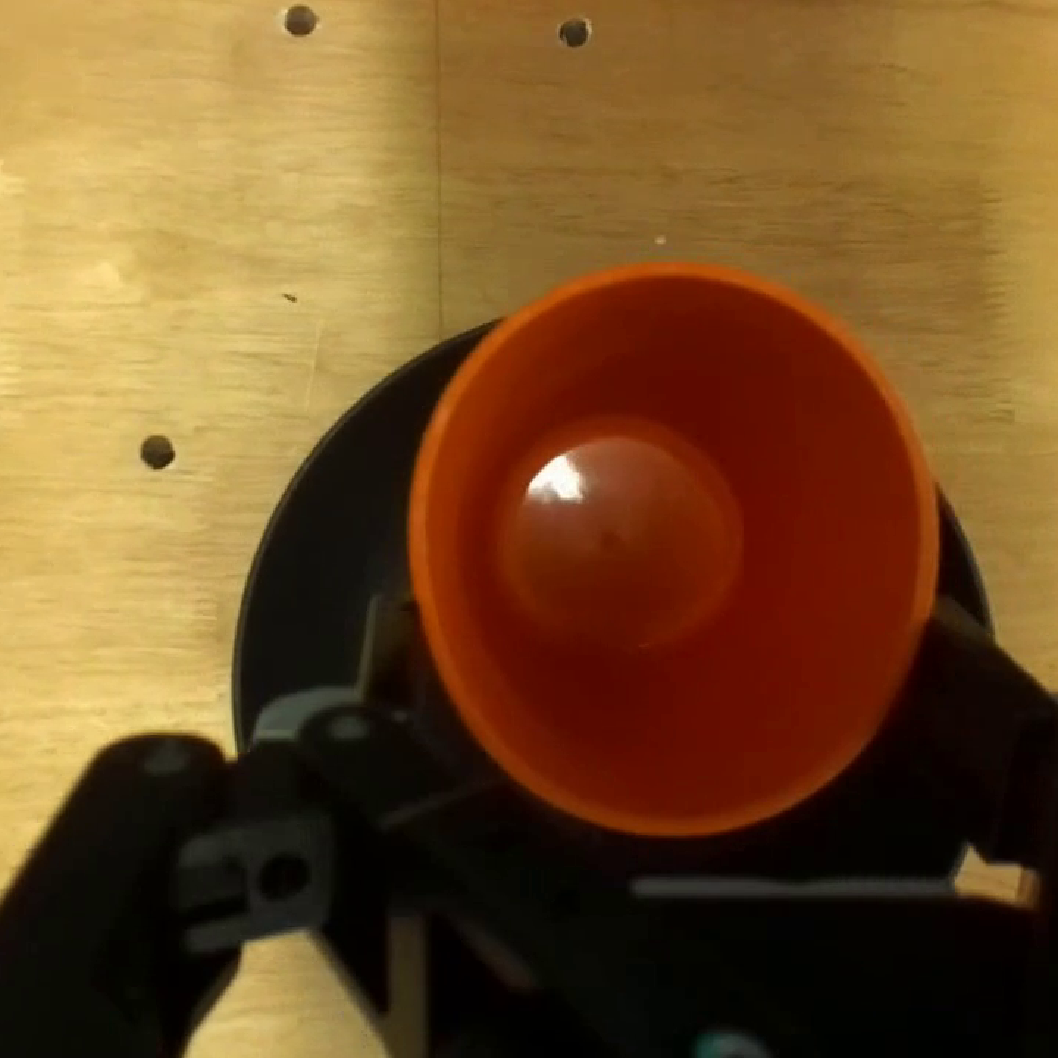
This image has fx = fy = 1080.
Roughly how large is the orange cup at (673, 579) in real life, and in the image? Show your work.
Real size ~ 8.2 cm
Edges: (673, 263), (673, 835)
Apparent size = 835 - 263 = 572 px
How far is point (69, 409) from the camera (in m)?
0.311
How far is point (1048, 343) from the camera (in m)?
0.329
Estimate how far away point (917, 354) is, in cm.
32.6
